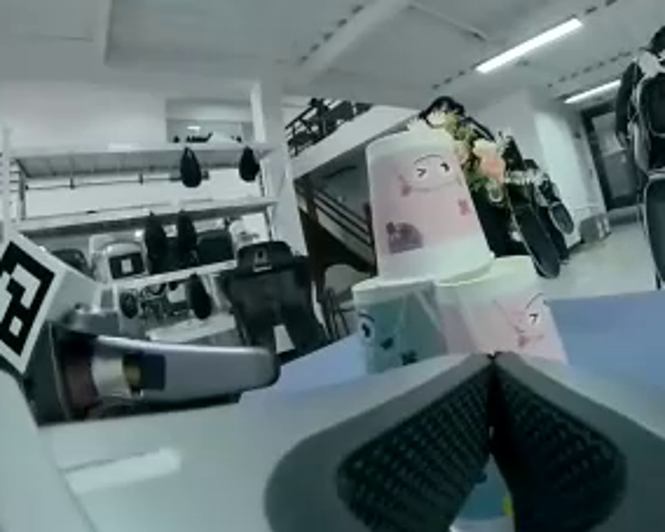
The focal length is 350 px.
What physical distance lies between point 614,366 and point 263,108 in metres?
3.616

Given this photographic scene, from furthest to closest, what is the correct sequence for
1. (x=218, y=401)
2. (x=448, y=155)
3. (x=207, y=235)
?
(x=207, y=235) > (x=218, y=401) > (x=448, y=155)

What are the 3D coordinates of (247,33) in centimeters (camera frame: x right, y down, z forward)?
(-90.3, -193.3, 291.1)

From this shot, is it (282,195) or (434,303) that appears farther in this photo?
(282,195)

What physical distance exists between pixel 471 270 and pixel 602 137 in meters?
5.680

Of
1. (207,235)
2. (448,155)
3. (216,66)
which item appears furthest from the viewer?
(216,66)

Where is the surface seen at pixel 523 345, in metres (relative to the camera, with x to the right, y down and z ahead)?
(0.082, 0.040, 0.146)

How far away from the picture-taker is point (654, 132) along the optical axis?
81.9 cm

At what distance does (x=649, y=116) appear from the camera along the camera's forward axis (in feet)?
2.688

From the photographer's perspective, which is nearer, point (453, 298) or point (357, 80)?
point (453, 298)

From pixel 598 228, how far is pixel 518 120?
7.147 ft

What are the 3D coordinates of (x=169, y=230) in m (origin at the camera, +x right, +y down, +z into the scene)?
(-1.257, -0.226, 2.911)

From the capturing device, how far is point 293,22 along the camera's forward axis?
2.799 meters

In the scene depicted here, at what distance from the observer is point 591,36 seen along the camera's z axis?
9.459ft

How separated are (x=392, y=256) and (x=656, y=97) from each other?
133.7 centimetres

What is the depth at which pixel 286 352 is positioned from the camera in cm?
225.6

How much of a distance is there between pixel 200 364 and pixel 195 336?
8.412 feet

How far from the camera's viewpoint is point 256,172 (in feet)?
9.264

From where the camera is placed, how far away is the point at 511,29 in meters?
2.909

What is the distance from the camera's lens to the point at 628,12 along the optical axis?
7.436 feet

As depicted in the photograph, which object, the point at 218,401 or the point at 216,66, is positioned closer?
the point at 218,401

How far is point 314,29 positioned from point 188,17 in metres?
1.089

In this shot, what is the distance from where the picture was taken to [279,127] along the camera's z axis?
3459 millimetres
